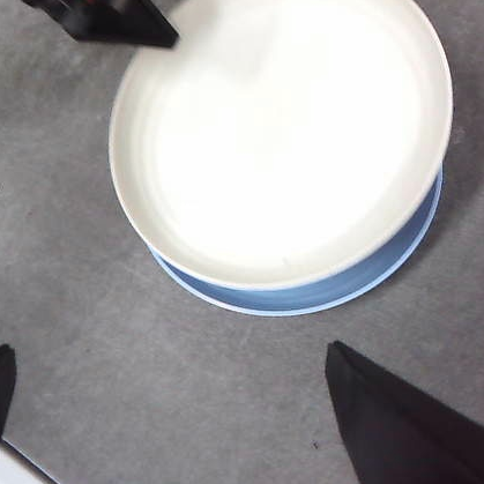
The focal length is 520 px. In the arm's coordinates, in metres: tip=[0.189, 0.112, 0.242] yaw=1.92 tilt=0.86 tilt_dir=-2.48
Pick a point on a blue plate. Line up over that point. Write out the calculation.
Blue plate: pixel (337, 289)
Going straight down, the gripper lands at: (291, 431)
Error right in the image ~ 0.038 m
Error up in the image ~ 0.079 m
Image right, in the arm's axes = (cos(yaw), sin(yaw)) = (cos(1.92), sin(1.92)) = (-0.342, 0.940)
Image up, in the arm's axes = (-sin(yaw), cos(yaw)) = (-0.940, -0.342)
Move = error right * image right + error up * image up = 0.038 * (-0.342, 0.940) + 0.079 * (-0.940, -0.342) = (-0.087, 0.009) m
New position = tip + move = (0.189, 0.112) + (-0.087, 0.009) = (0.102, 0.121) m
Length of the move = sqrt((-0.087)**2 + 0.009**2) = 0.087 m
Lined up to begin with (within 0.02 m)? 0.087 >= 0.02, so no
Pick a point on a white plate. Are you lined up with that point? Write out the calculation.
White plate: pixel (278, 143)
Going straight down, the gripper lands at: (291, 431)
Error right in the image ~ 0.015 m (measured in the arm's xy plane; from this camera angle, the point appears left of the landing spot)
Error up in the image ~ 0.166 m
Image right, in the arm's axes = (cos(yaw), sin(yaw)) = (cos(1.92), sin(1.92)) = (-0.342, 0.940)
Image up, in the arm's axes = (-sin(yaw), cos(yaw)) = (-0.940, -0.342)
Move = error right * image right + error up * image up = 0.015 * (-0.342, 0.940) + 0.166 * (-0.940, -0.342) = (-0.161, -0.043) m
New position = tip + move = (0.189, 0.112) + (-0.161, -0.043) = (0.028, 0.069) m
Length of the move = sqrt((-0.161)**2 + (-0.043)**2) = 0.167 m
Lined up (within 0.02 m)? 0.167 >= 0.02, so no
